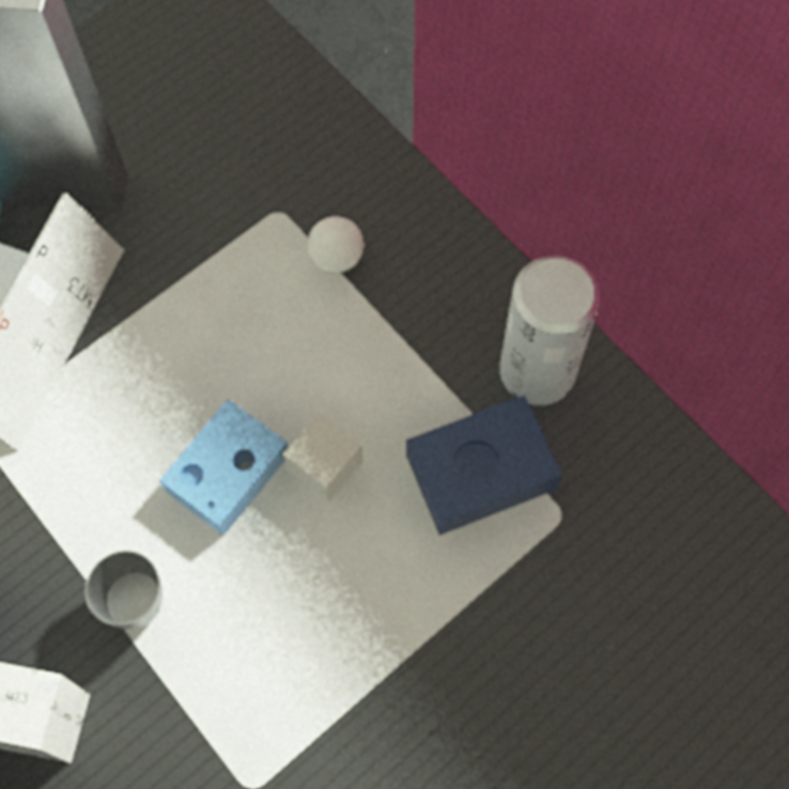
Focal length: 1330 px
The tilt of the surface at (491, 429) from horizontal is 0°.
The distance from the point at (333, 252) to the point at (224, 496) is 19 centimeters.
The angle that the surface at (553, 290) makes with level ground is 0°.
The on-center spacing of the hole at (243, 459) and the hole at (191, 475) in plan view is 4 centimeters.
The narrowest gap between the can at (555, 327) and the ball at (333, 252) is 12 centimeters.
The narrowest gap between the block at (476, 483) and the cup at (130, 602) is 18 centimeters.
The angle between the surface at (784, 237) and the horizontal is 90°.
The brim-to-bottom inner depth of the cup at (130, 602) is 4 centimeters.
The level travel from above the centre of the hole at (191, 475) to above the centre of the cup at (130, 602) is 9 centimeters.
